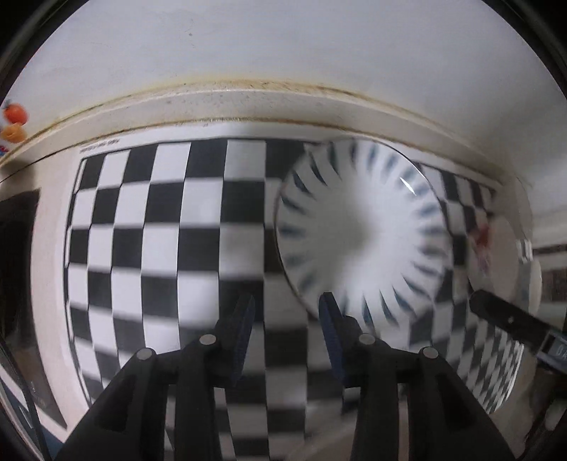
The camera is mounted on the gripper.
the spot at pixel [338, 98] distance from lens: 9.0 inches.
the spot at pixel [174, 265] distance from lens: 8.4 inches.
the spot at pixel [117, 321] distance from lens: 7.5 inches.
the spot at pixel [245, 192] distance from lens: 9.3 inches.
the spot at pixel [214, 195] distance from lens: 9.1 inches.
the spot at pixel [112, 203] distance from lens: 8.3 inches.
